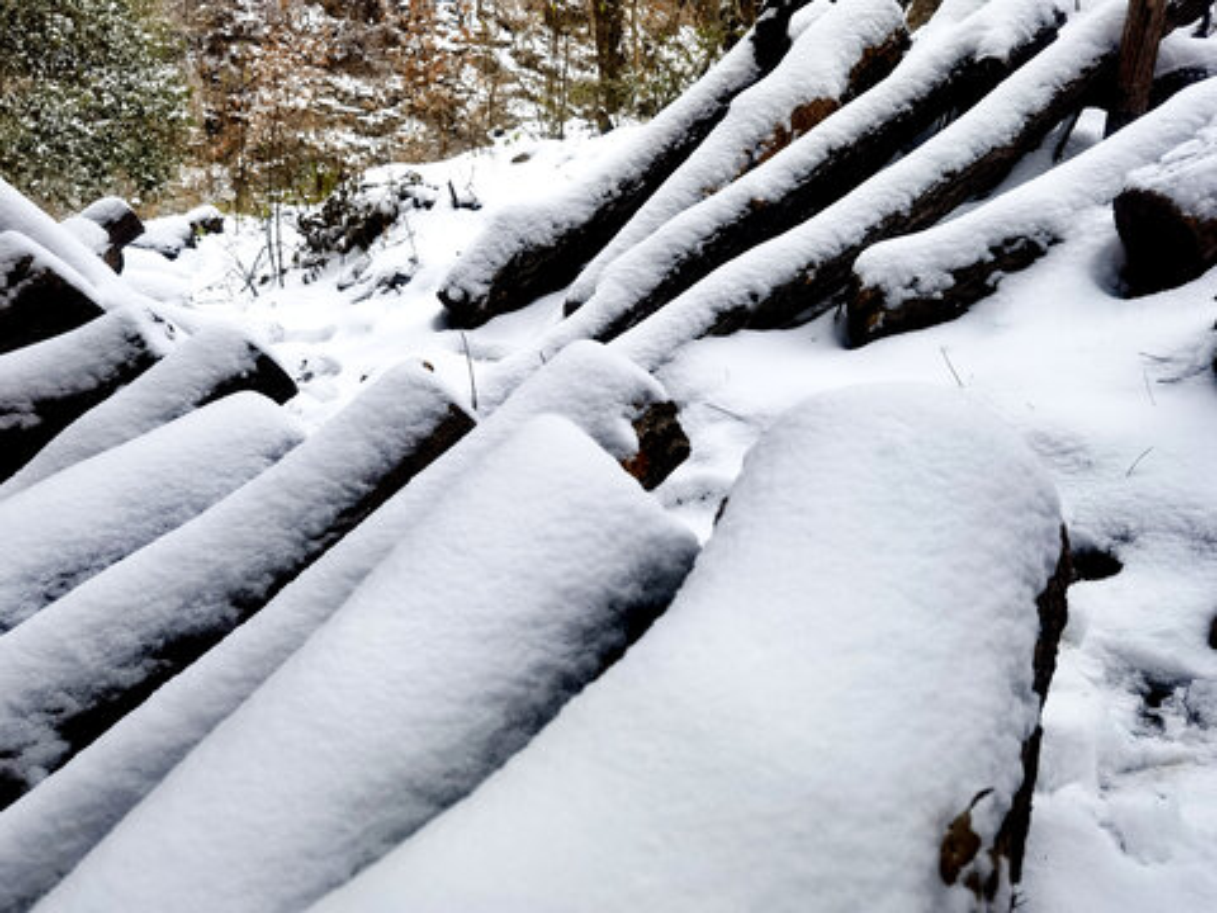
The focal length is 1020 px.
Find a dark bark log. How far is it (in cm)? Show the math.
Position in the image: (840, 186)
Opposite edges: (602, 338), (1053, 34)
Span in the image = √((1053 − 602)² + (338 − 34)²) = 544 px
Real span ≈ 92.1 cm
Depth = focal length × real span ÷ span in the image = 1020 × 92.1 ÷ 544 = 172.7 cm
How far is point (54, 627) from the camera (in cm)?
102.2
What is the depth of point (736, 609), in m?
0.798
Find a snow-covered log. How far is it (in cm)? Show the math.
Position in the image: (107, 229)
Opposite edges: (67, 219), (138, 237)
Span in the image = √((138 − 67)² + (237 − 219)²) = 73 px
Real span ≈ 18.6 cm
Depth = focal length × real span ÷ span in the image = 1020 × 18.6 ÷ 73 = 259.9 cm
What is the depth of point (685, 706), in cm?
76.5
